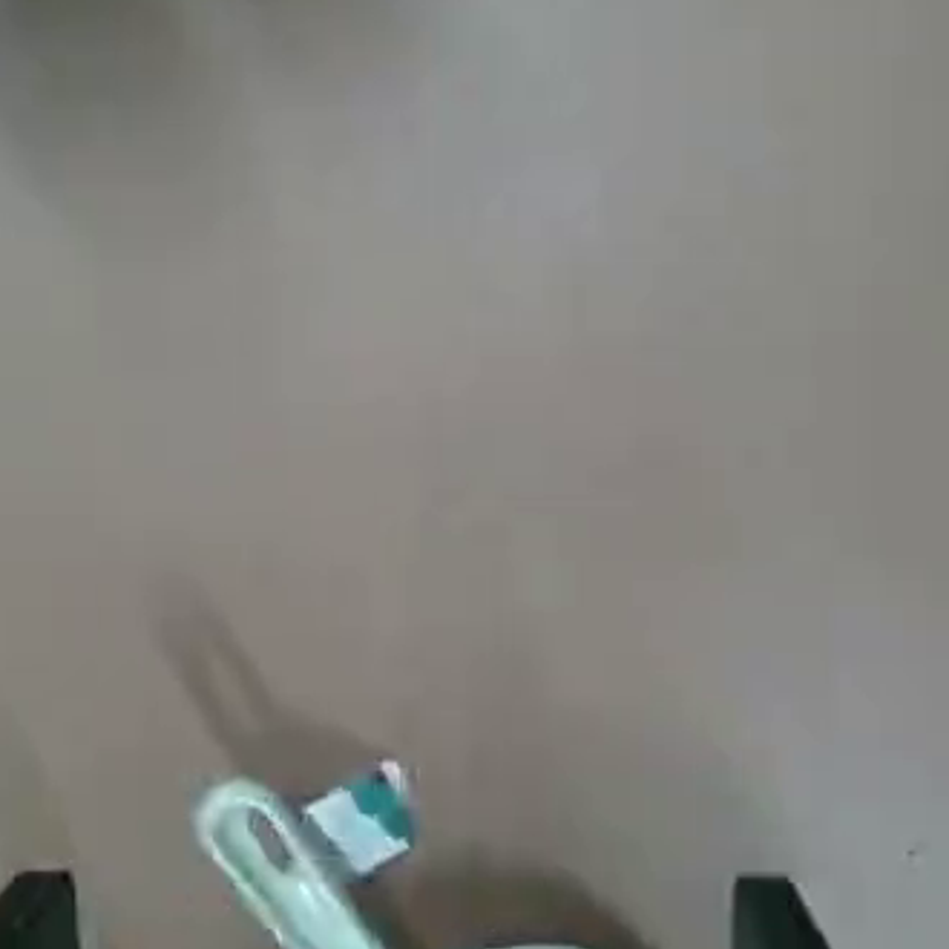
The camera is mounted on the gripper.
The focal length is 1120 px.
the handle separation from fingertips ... 0.306 meters
